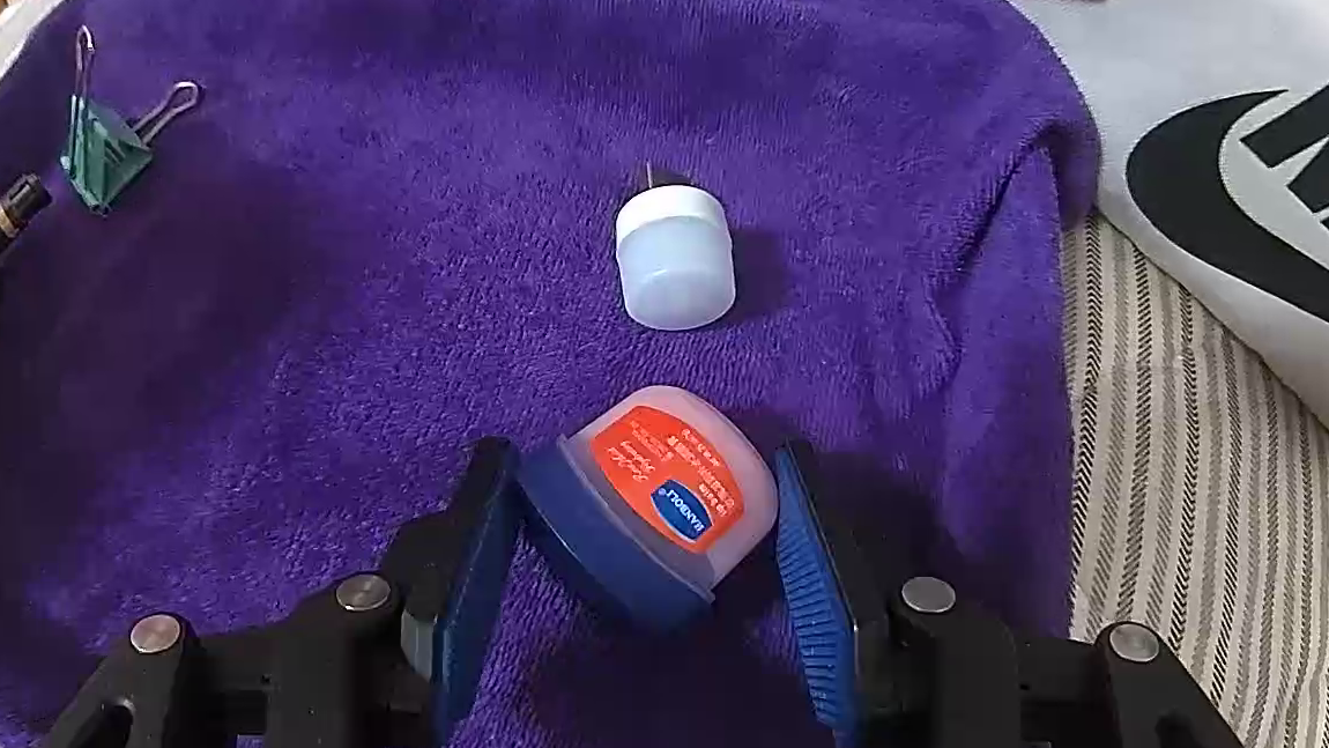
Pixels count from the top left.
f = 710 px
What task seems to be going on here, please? Picking up or placing a small jar
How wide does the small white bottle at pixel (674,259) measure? 2.3 cm wide.
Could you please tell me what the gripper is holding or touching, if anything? The gripper has a small lip balm jar with a blue lid between its jaws.
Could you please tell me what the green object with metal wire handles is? A binder clip
